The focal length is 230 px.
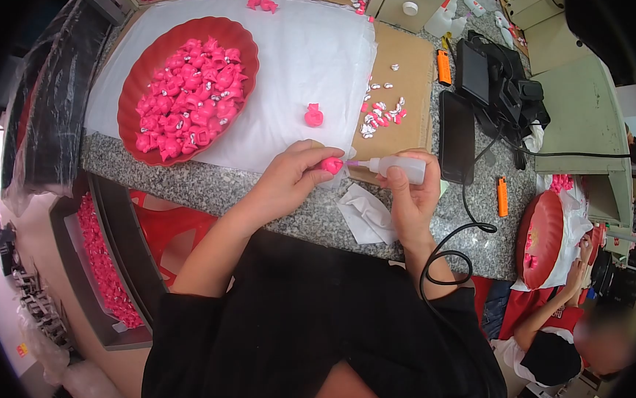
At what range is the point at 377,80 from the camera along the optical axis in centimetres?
31.1

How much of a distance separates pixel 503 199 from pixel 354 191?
0.32m

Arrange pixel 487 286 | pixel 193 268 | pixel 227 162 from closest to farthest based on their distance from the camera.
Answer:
pixel 193 268
pixel 227 162
pixel 487 286

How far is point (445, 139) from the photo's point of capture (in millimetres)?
323

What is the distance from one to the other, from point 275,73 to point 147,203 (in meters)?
1.15

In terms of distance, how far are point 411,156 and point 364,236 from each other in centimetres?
14.7

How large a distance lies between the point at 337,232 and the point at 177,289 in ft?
0.83

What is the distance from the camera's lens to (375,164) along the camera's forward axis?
24.8cm

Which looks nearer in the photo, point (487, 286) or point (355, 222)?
point (355, 222)

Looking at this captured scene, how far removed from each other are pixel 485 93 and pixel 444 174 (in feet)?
0.65

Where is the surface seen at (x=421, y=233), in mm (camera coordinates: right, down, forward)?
(125, 40, 250)

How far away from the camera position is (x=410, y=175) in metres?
0.23

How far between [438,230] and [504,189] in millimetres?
185

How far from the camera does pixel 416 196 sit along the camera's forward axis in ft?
0.78

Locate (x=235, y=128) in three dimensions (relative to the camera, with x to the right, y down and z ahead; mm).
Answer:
(-119, -104, 300)

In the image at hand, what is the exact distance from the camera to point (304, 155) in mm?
250

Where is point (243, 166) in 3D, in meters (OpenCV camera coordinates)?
(-0.107, -0.047, 0.312)

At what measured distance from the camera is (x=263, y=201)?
0.24m

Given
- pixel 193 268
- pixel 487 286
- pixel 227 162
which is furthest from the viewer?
pixel 487 286

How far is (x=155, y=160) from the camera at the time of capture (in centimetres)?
25.6

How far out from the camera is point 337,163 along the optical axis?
0.911 ft

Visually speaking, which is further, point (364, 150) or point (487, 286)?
point (487, 286)
